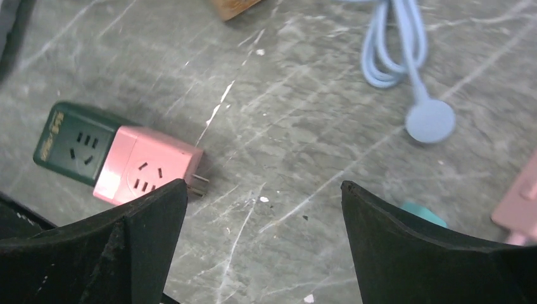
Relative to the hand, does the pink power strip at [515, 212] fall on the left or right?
Right.
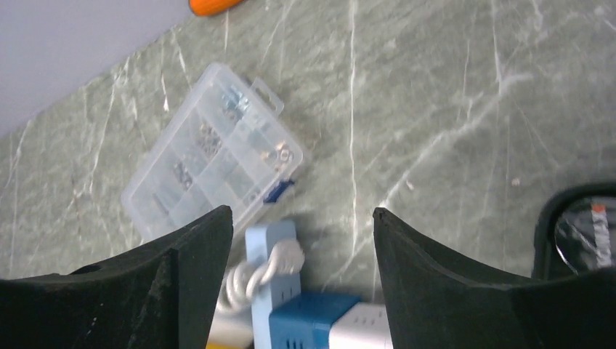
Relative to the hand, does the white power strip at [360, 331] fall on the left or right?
Right.
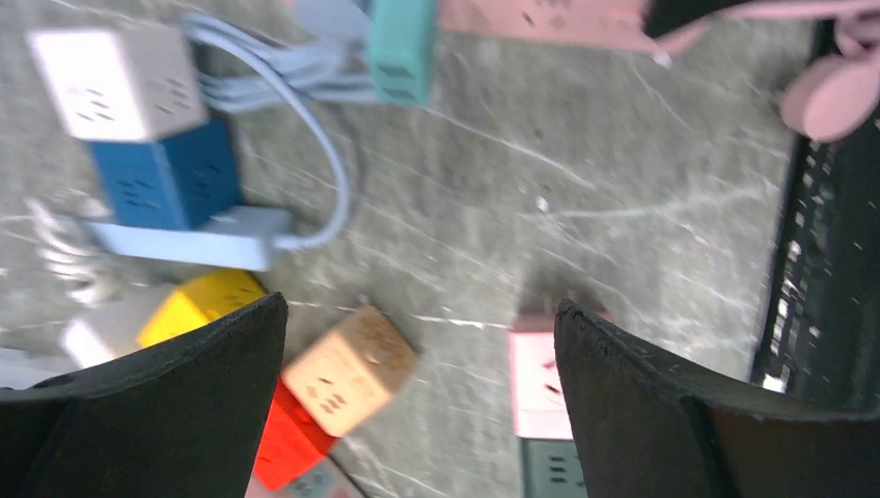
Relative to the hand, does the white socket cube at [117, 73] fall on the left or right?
Left.
